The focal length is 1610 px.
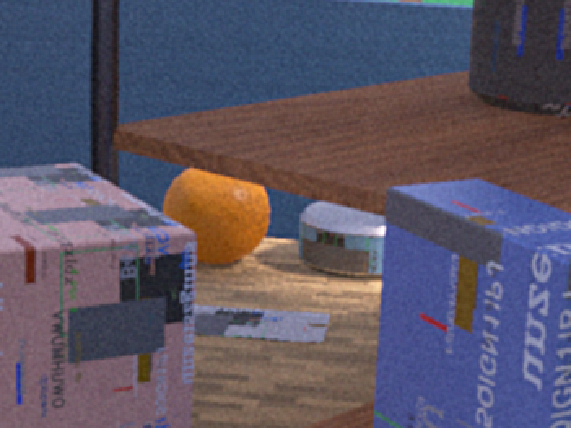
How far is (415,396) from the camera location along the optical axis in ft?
1.613

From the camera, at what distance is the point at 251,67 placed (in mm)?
1477

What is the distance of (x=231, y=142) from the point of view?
2.033 feet

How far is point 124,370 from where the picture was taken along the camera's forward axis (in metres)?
0.490

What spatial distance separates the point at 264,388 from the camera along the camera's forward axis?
2.770 ft

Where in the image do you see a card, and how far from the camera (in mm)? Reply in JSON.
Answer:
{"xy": [261, 324], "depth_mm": 944}
